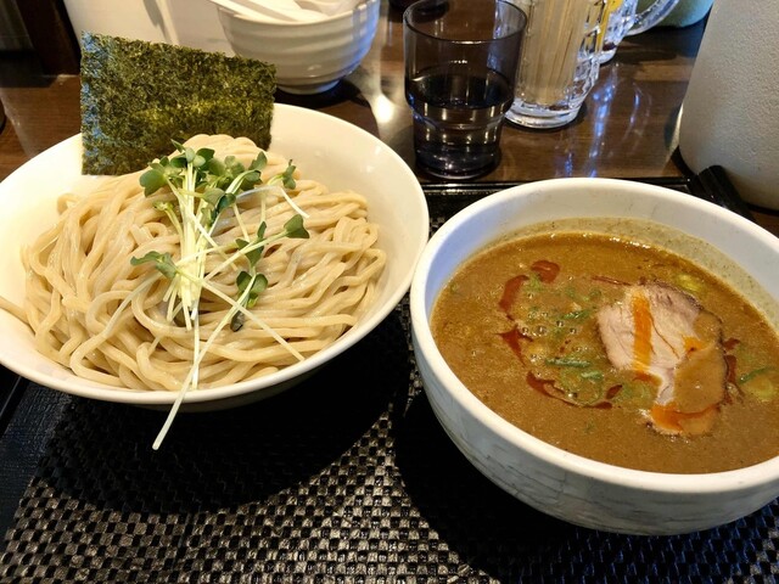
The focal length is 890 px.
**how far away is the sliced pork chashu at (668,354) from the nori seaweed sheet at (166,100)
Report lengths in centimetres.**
around 31.7 cm

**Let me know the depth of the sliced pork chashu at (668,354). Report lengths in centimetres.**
around 34.8 cm

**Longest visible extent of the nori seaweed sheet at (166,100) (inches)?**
around 4.4 in

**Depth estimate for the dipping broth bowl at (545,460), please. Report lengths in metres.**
around 0.287 m

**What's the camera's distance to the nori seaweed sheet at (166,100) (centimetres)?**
around 50.9 cm

